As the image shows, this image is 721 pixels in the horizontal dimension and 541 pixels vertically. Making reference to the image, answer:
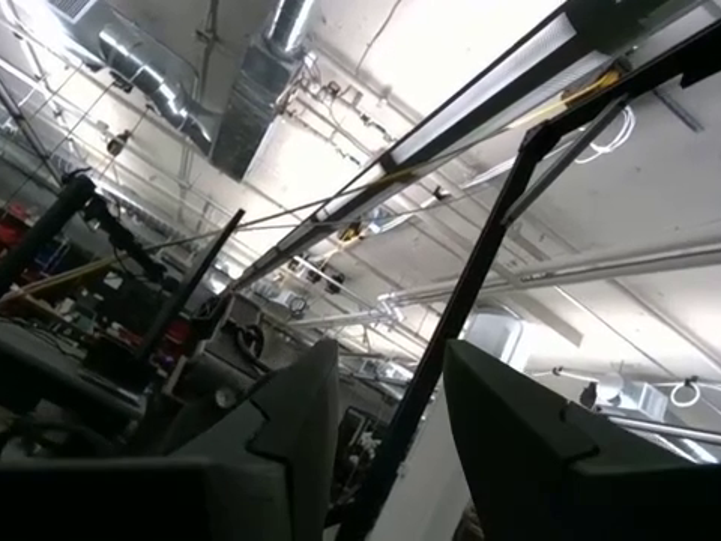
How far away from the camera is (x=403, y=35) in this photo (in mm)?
2396

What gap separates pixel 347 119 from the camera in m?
3.178

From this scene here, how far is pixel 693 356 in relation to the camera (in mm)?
3654

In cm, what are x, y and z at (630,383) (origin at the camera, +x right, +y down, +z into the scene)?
(236.3, 99.6, 428.3)

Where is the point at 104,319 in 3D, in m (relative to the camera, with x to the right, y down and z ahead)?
(-1.854, 0.353, 3.455)

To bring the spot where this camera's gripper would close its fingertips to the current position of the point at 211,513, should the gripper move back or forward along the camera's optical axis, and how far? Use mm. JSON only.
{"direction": "back", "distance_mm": 74}

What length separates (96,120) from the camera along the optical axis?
479.0 cm

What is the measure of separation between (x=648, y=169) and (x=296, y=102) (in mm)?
2162

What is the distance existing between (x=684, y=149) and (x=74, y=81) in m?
4.853

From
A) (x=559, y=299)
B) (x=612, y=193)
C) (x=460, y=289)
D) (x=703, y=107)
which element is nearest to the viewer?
(x=460, y=289)

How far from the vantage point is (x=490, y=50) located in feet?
7.256

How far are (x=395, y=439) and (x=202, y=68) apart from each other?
339.7 centimetres

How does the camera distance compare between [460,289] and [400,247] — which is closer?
[460,289]

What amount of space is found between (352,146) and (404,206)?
0.708 meters

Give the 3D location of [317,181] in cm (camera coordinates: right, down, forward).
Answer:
(-35.4, -73.1, 398.4)

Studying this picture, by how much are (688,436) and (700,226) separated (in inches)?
71.46

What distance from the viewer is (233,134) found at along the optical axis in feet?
12.014

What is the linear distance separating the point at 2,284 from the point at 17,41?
14.252 feet

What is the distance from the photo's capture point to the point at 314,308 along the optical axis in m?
5.930

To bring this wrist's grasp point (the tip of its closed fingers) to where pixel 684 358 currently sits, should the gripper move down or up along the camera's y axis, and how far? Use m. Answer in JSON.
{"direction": "down", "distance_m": 0.650}

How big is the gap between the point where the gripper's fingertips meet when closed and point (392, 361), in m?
5.537

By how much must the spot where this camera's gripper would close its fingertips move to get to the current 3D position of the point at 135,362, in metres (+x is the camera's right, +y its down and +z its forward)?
(-0.634, 0.237, 1.222)

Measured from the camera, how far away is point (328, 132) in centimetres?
342.3

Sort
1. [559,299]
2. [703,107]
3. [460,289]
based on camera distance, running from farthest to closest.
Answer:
[559,299]
[703,107]
[460,289]

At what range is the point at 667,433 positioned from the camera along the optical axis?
3.774 m
